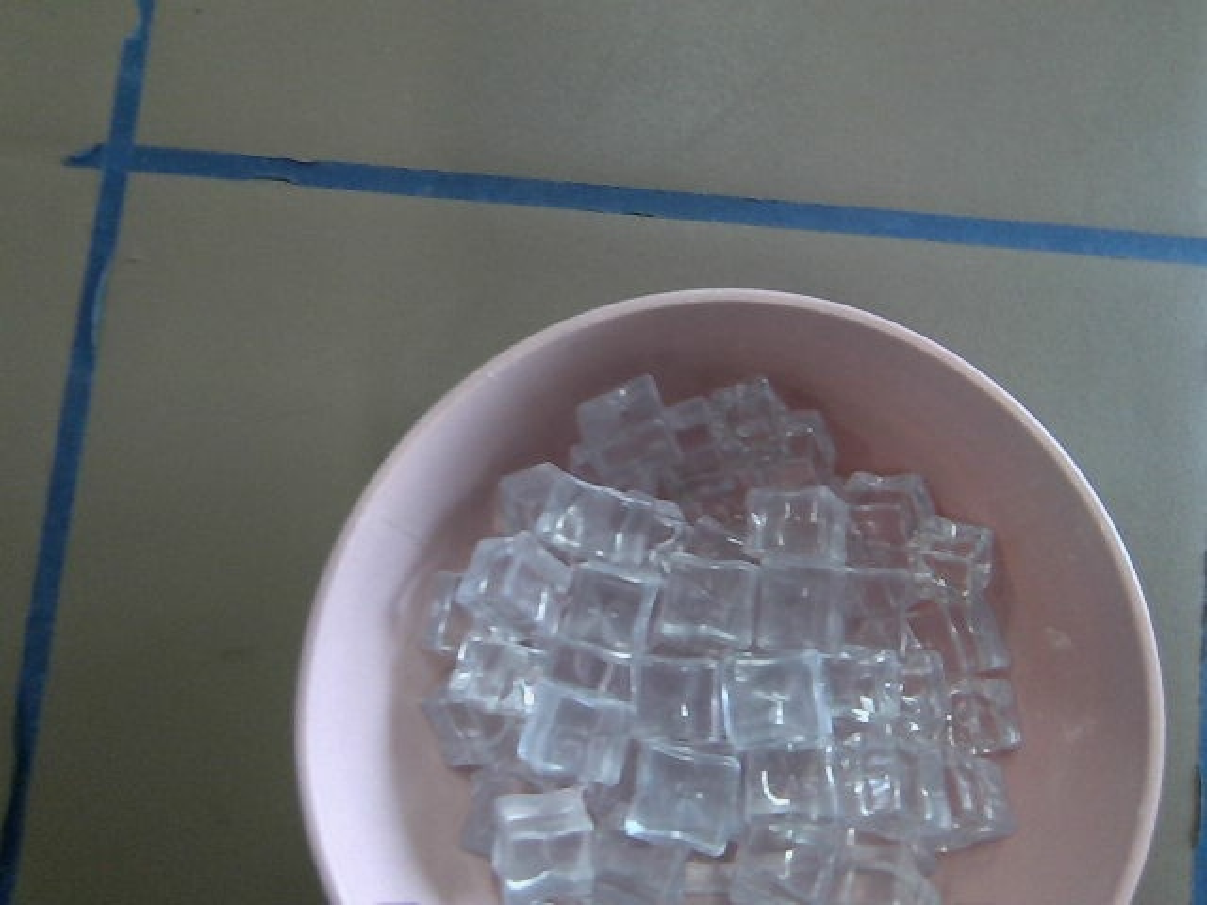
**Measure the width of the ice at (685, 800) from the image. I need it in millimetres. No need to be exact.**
Looks like 28 millimeters.

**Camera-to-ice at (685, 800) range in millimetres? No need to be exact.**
About 232 millimeters from the camera.

